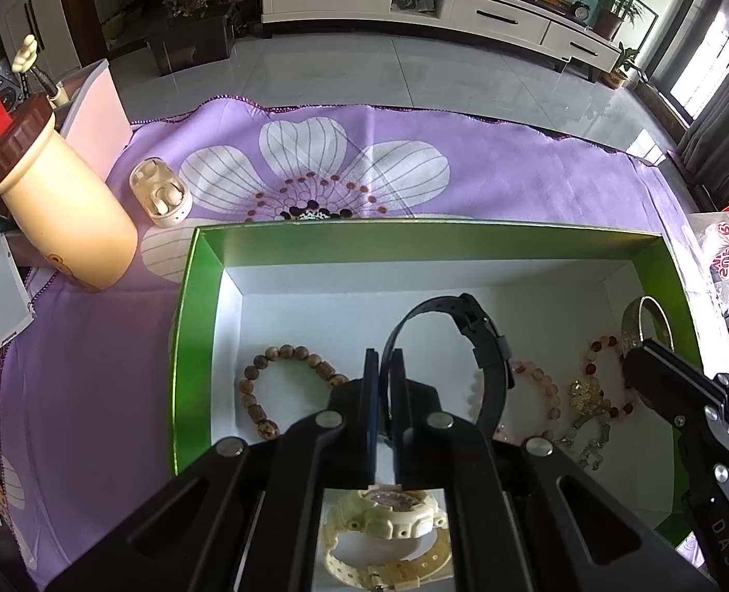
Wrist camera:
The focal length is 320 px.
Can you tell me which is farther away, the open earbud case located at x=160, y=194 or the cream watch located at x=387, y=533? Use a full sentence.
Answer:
Of the open earbud case located at x=160, y=194 and the cream watch located at x=387, y=533, the one with the larger depth is the open earbud case.
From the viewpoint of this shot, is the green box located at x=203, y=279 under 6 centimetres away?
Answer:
no
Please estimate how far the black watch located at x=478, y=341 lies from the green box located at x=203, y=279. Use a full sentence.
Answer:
The black watch located at x=478, y=341 and the green box located at x=203, y=279 sit about 12.1 centimetres from each other.
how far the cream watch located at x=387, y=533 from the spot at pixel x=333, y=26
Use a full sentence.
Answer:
The vector from the cream watch located at x=387, y=533 to the spot at pixel x=333, y=26 has a length of 172.3 centimetres.
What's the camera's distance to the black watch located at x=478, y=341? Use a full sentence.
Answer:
The depth at the black watch located at x=478, y=341 is 12.8 centimetres.
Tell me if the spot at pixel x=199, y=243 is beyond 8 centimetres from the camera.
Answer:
yes
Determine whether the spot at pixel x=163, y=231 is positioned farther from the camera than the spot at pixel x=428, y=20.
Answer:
no
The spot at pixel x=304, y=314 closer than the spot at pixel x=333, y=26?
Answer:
yes
